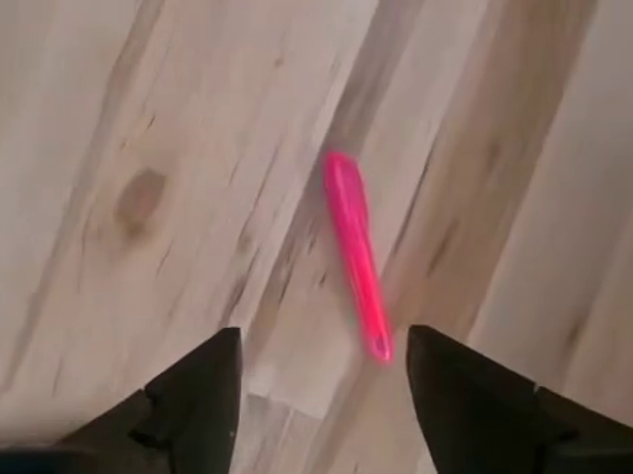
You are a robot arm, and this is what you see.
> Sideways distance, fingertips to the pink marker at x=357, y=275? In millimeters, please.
right: 19mm
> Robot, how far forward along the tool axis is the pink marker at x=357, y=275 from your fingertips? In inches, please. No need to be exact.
3in
